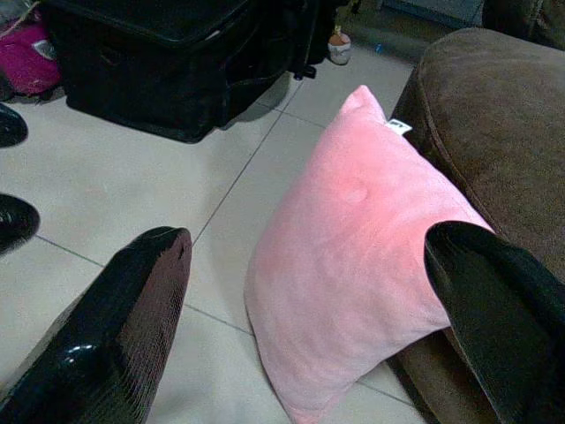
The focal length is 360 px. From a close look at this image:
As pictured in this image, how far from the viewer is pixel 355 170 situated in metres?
0.344

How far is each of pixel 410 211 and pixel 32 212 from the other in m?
0.265

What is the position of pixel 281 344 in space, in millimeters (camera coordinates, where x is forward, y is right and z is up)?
(413, -2, -158)

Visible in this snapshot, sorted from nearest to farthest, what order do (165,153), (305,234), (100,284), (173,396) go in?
(100,284) < (305,234) < (173,396) < (165,153)

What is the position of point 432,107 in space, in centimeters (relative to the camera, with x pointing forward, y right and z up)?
(39.9, 16.9, 11.4)

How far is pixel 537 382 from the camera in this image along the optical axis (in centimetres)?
6.4

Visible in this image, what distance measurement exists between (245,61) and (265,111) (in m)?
0.132

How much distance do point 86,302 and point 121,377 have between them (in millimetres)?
14

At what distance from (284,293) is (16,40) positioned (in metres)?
0.784

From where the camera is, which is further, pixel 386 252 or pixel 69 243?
pixel 69 243

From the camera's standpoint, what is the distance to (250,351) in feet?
1.811

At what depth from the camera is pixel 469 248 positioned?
0.267 ft

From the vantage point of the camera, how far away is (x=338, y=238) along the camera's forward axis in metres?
0.329

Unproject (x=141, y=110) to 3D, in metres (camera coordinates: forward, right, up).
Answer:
(0.785, -0.312, 0.217)

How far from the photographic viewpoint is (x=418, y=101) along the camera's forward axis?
43.5 centimetres

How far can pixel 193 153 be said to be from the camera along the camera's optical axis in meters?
0.813

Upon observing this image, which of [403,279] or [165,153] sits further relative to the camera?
[165,153]

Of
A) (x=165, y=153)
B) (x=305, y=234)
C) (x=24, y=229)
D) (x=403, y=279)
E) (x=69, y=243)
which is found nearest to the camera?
(x=24, y=229)

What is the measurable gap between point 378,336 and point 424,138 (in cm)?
22.5

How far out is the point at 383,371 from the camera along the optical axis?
557 millimetres

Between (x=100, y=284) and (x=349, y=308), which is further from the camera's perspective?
(x=349, y=308)

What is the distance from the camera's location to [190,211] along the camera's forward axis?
0.711 m

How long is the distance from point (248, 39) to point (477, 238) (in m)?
0.860
